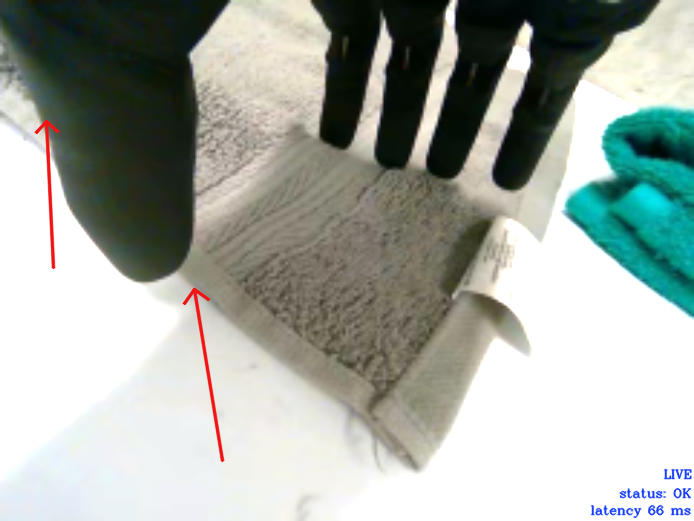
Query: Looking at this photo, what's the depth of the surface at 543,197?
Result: 0.223 m
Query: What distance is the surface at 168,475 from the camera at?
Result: 0.086 m
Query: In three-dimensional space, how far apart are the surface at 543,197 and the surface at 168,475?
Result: 0.211 m
